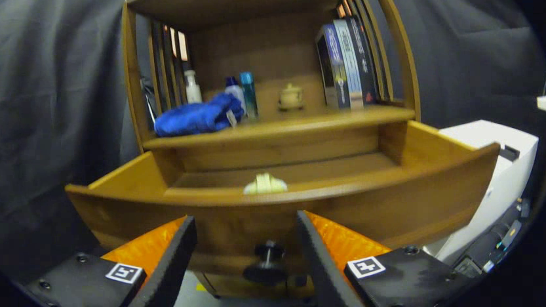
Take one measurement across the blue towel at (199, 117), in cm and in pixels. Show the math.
Actual span ≈ 22.3 cm
Edges: (155, 131), (241, 105)
Span in the image = √((241 − 155)² + (131 − 105)²) = 90 px
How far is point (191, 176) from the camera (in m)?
0.51
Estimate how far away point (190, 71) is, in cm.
65.2
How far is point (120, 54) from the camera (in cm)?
108.5
